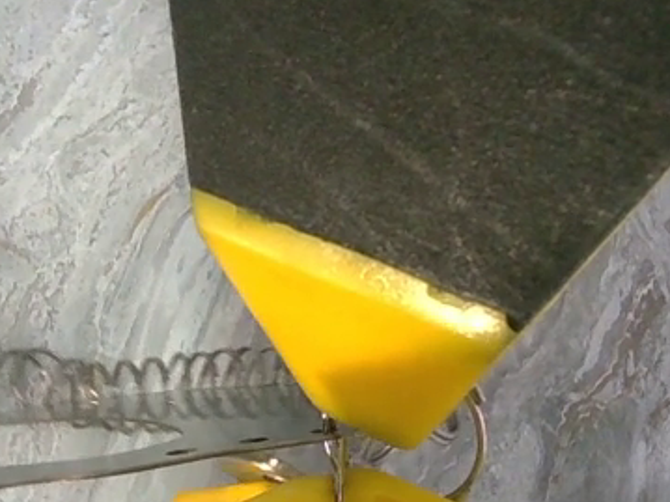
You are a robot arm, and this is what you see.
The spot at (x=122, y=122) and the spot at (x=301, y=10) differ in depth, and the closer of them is the spot at (x=301, y=10).
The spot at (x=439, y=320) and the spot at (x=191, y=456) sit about 22.1 cm from each other.
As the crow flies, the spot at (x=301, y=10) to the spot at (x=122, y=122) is 21.6 cm.
